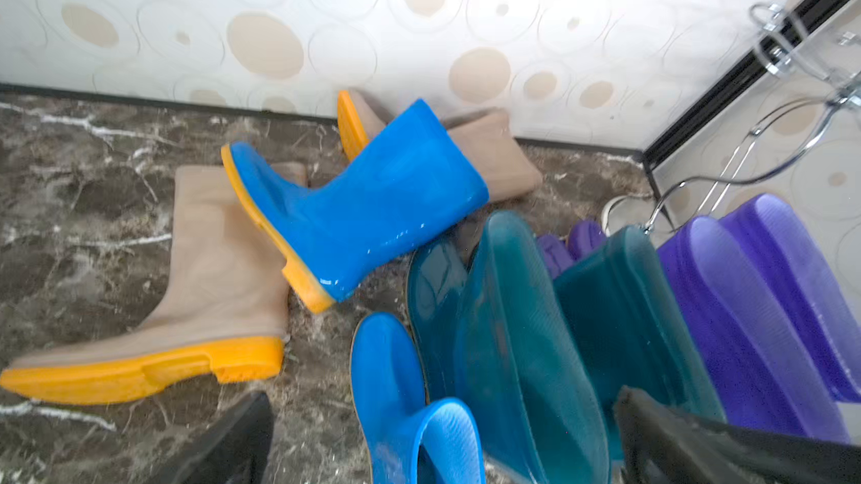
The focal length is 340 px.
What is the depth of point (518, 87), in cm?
60.8
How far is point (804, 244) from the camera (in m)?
0.30
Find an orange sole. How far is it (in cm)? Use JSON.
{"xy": [240, 360], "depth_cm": 35.5}
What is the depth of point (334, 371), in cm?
42.4
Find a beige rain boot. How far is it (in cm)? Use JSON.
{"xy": [216, 326], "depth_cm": 36.6}
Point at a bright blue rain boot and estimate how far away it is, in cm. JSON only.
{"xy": [410, 185], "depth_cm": 46.2}
